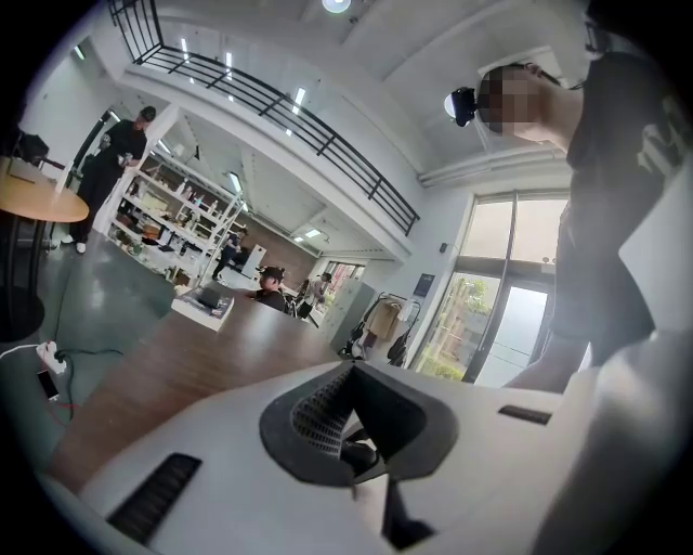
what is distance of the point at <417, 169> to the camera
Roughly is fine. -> 3.51 m.
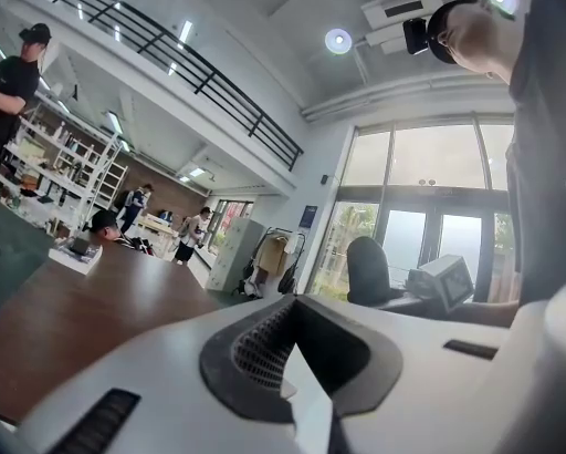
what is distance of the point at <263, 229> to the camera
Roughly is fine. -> 3.86 m.
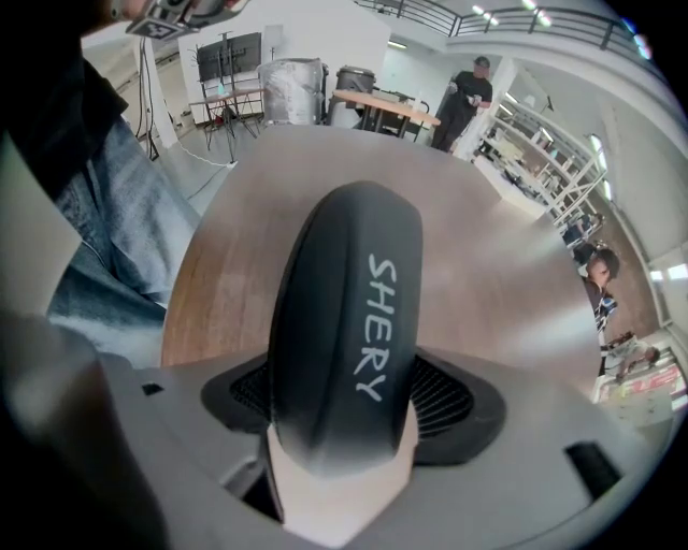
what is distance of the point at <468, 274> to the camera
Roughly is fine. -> 0.17 m.
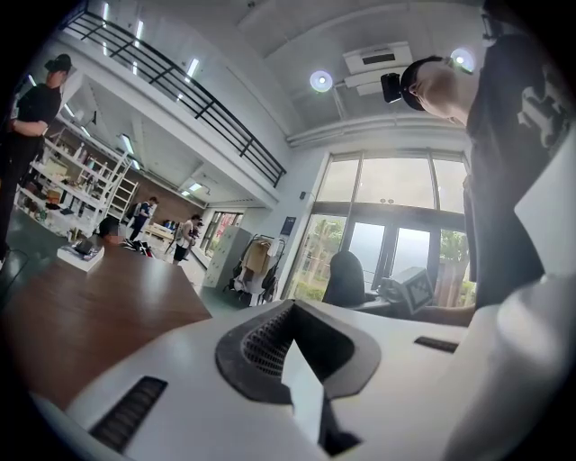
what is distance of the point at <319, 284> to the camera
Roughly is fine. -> 2.59 m.
